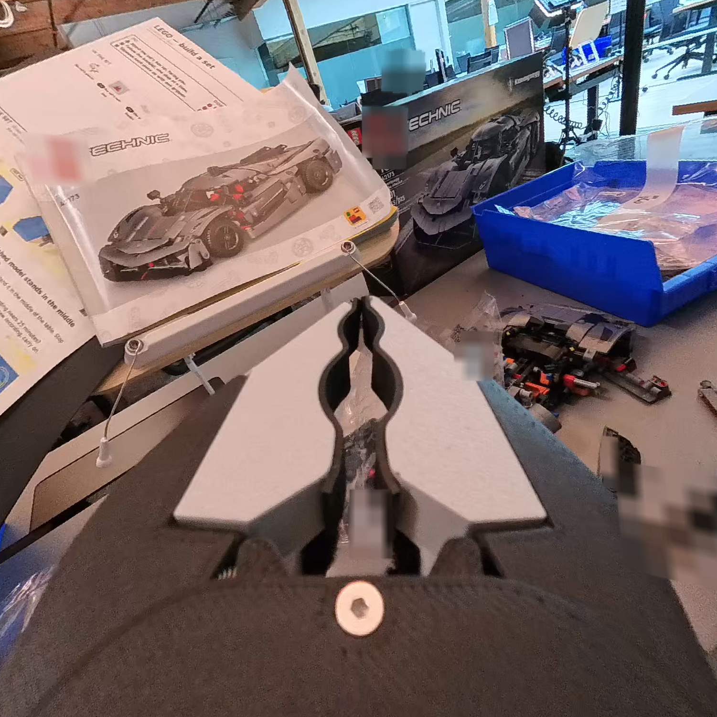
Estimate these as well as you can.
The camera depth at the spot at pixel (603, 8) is 2536 millimeters.
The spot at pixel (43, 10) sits 4731 millimeters from the camera.
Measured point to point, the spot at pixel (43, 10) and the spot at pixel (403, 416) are 7566 millimeters apart.
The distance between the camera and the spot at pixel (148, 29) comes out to 422 millimeters.
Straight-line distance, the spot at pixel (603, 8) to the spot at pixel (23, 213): 3763 millimeters.
